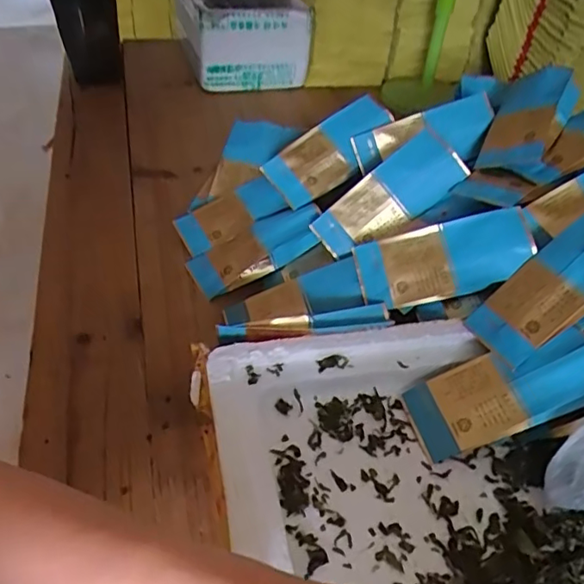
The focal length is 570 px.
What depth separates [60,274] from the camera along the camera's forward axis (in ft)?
1.65

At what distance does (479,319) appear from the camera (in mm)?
412

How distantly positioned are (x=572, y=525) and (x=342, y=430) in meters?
0.14

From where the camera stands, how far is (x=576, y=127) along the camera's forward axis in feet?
1.58

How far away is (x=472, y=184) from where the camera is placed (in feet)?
1.53

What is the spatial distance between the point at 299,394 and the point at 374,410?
5.4 cm

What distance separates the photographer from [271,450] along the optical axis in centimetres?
35.9

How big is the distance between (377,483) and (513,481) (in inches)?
3.49

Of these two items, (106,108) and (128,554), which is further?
(106,108)

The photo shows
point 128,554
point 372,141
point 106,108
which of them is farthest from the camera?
point 106,108

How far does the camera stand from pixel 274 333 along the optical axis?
39.8 cm

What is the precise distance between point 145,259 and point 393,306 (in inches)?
8.78

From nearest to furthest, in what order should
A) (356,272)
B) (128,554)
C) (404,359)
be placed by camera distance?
(128,554) < (404,359) < (356,272)

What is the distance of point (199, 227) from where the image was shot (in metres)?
0.54

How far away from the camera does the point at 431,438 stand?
0.38 m

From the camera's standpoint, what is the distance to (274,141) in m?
0.62

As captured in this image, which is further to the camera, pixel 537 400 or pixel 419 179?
pixel 419 179

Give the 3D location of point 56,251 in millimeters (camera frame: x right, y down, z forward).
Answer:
(-217, -38, 520)

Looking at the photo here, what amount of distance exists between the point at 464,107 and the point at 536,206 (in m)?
0.13

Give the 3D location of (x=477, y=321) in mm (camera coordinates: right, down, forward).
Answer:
(135, 22, 412)

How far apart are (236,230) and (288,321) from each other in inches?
6.39

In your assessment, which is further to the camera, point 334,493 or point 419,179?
point 419,179

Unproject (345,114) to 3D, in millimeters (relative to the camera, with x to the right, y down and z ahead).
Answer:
(51, -167, 533)
